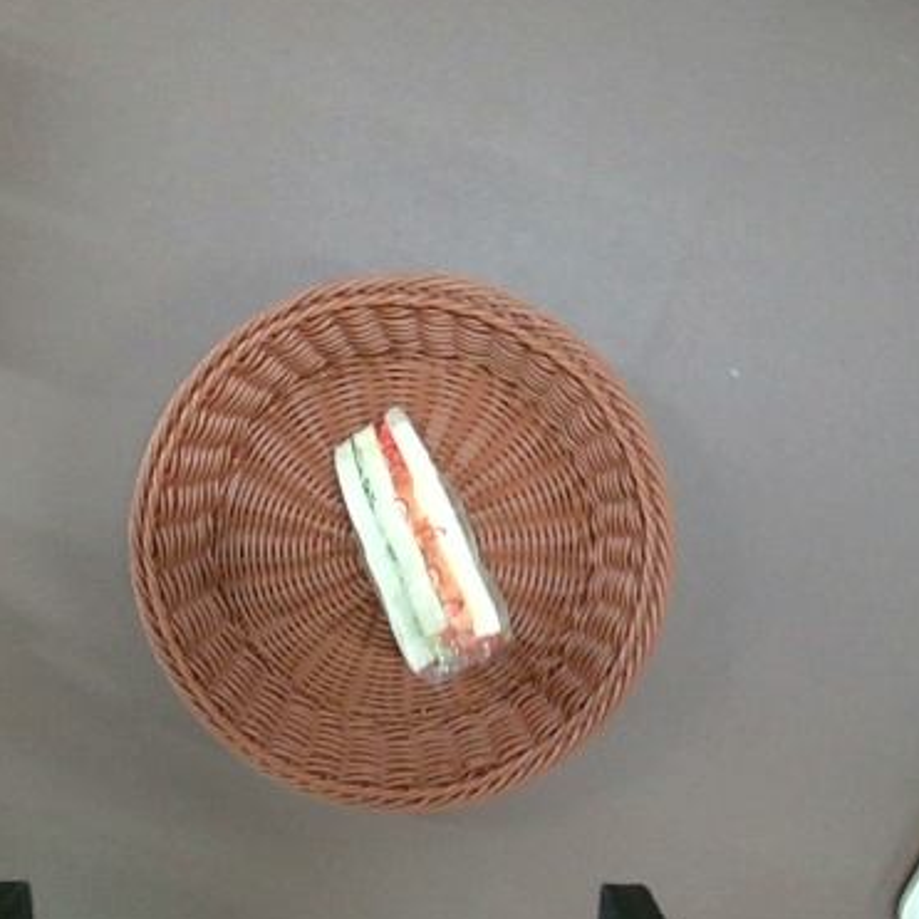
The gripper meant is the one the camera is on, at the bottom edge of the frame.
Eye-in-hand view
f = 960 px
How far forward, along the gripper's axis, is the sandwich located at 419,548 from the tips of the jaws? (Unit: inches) 12.5
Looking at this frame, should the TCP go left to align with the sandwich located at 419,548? no
